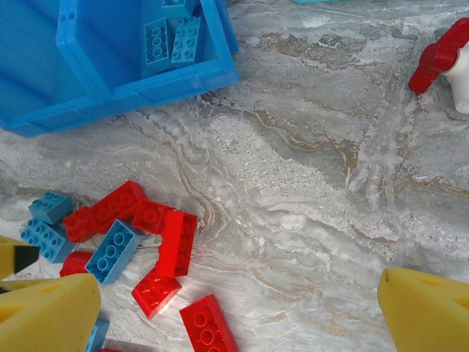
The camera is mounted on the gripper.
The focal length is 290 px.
| the light blue brick @ 51,208 left/right from fingers | 8.6 in left |
| the light blue brick @ 51,208 axial distance ahead of gripper | 8.6 in |
| the blue tray @ 83,78 along-axis offset from the jaw tips | 9.9 in |
| the blue tray @ 83,78 L/R of the gripper | left |
